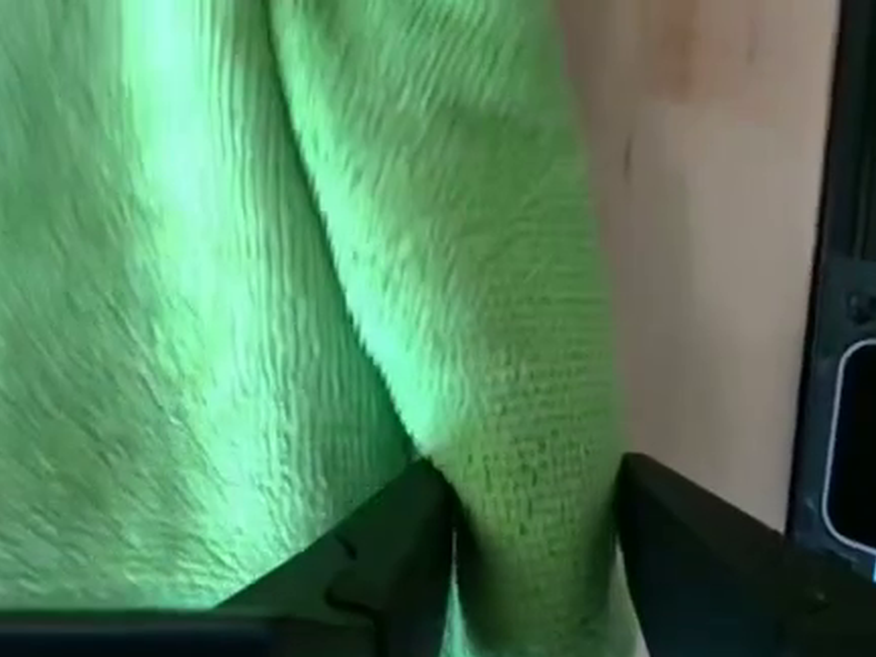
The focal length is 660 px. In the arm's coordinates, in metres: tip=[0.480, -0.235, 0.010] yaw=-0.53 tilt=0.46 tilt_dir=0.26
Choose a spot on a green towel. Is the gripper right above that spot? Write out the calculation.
Green towel: pixel (220, 276)
Spot straight below the gripper: (548, 485)
Error right in the picture: about -0.052 m
Error up in the picture: about 0.036 m
Picture right, in the arm's axes = (cos(yaw), sin(yaw)) = (cos(-0.53), sin(-0.53)) = (0.863, -0.506)
Picture up, in the arm's axes = (-sin(yaw), cos(yaw)) = (0.506, 0.863)
Move = error right * picture right + error up * picture up = -0.052 * (0.863, -0.506) + 0.036 * (0.506, 0.863) = (-0.027, 0.057) m
New position = tip + move = (0.480, -0.235) + (-0.027, 0.057) = (0.453, -0.178) m
Length of the move = sqrt((-0.027)^2 + 0.057^2) = 0.063 m
Lined up (within 0.02 m)? 0.063 >= 0.02, so no
